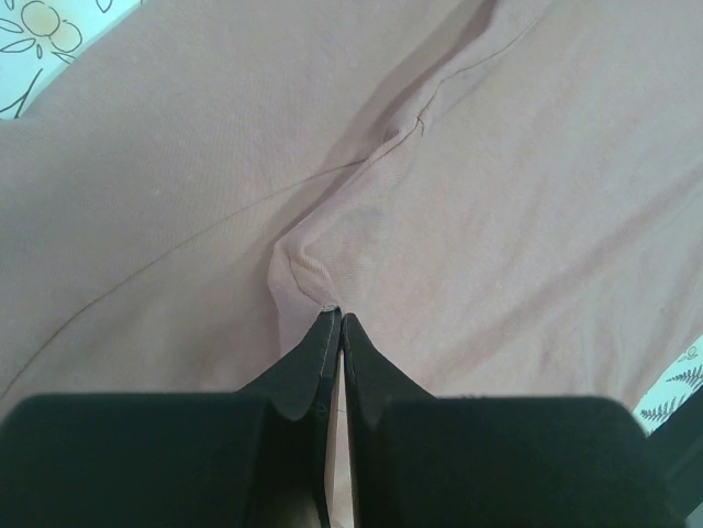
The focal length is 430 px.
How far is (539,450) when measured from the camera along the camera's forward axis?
3.1cm

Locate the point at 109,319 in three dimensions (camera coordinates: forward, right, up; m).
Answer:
(0.164, -0.089, -0.020)

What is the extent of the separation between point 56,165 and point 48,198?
0.038 ft

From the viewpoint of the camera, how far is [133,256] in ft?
0.526

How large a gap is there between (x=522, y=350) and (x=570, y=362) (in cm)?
4.2

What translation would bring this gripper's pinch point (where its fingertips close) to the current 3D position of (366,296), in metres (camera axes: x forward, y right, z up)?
(0.053, 0.012, 0.005)

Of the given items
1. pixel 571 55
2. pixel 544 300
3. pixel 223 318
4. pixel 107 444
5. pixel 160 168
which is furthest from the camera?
pixel 544 300

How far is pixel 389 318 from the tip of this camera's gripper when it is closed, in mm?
69

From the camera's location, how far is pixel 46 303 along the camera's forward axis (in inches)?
6.02

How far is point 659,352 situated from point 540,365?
0.342 ft

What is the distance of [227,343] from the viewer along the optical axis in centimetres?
18.4

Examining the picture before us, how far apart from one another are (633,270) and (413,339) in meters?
0.152

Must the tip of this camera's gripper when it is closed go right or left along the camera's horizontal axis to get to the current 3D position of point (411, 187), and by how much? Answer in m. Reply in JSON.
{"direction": "right", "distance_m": 0.033}

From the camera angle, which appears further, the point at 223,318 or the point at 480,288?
the point at 480,288

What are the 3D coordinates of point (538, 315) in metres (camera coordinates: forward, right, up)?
(0.246, 0.113, -0.027)

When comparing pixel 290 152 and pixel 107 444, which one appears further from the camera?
pixel 290 152

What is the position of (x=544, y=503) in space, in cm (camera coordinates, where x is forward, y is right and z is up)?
(2.9, 1.4, -1.6)

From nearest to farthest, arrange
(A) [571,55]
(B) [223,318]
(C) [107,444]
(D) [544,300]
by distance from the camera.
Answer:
(C) [107,444] → (B) [223,318] → (A) [571,55] → (D) [544,300]

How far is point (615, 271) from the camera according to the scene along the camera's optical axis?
0.843 ft

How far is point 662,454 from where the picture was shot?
1.084 ft

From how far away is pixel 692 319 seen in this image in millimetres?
295

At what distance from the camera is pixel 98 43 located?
143mm

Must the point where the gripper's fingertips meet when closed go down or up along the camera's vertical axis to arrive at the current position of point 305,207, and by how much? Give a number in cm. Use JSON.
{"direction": "up", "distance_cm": 4.4}

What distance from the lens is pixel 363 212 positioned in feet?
0.615

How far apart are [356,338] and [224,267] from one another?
0.083 metres

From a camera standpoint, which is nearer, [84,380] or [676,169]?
[84,380]
